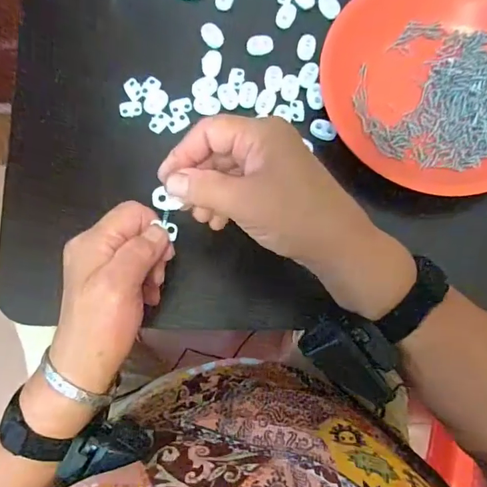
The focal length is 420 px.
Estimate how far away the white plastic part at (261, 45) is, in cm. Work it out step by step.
Edge pixels: (246, 45), (274, 45)
Actual size ≈ 2.4 cm
Apparent size = 274 - 246 = 28 px
Depth = focal length * actual size / apparent size = 420 * 2.4 / 28 = 36.0 cm
